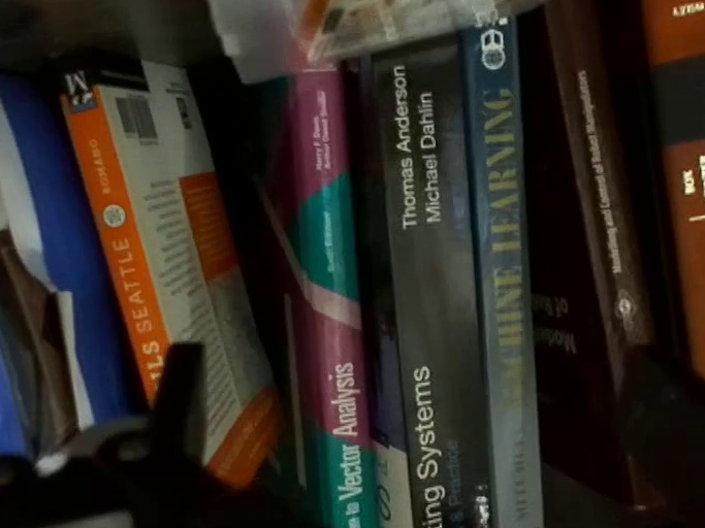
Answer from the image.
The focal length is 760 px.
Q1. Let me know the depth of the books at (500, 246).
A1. The range from the camera to the books at (500, 246) is 0.295 m.

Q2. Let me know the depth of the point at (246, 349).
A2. The range from the camera to the point at (246, 349) is 0.336 m.

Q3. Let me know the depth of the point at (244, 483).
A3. The range from the camera to the point at (244, 483) is 0.296 m.

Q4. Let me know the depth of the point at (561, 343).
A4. The range from the camera to the point at (561, 343) is 0.341 m.

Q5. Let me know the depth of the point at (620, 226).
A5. The range from the camera to the point at (620, 226) is 0.313 m.

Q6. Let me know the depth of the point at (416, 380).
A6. The range from the camera to the point at (416, 380) is 0.287 m.

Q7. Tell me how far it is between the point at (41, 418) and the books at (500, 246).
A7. The direct distance between the point at (41, 418) and the books at (500, 246) works out to 0.175 m.

